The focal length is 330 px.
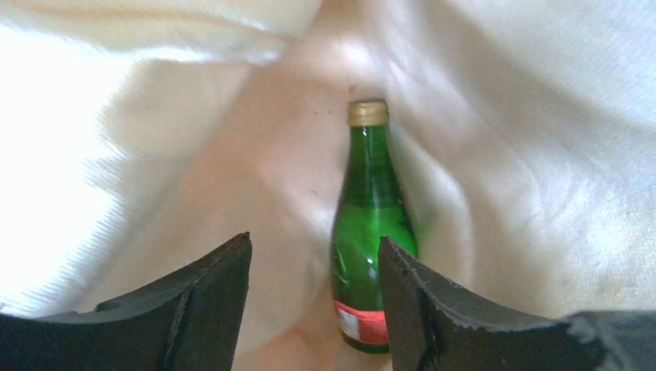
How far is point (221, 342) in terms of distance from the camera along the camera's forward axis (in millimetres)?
106

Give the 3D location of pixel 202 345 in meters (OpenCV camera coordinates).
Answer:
(-0.036, 0.043, 0.090)

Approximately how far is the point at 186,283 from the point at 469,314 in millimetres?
71

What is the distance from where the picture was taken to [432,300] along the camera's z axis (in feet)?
0.257

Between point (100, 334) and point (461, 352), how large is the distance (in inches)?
2.30

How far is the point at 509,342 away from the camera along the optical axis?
0.045 m

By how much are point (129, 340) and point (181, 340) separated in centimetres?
2.2

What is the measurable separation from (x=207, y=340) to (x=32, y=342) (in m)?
0.056

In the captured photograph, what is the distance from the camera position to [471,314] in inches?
2.63

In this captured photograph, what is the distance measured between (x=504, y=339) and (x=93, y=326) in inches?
2.32

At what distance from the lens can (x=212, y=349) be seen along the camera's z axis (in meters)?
0.097

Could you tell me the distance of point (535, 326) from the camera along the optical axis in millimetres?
41

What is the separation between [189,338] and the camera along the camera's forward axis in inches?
3.17

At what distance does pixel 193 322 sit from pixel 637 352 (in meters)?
0.085

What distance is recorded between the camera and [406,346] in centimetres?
9.5

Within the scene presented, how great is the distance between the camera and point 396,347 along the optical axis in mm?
110

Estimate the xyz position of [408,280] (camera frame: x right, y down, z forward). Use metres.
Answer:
(0.021, 0.026, 0.095)

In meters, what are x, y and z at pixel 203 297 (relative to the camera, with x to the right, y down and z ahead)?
(-0.035, 0.030, 0.090)
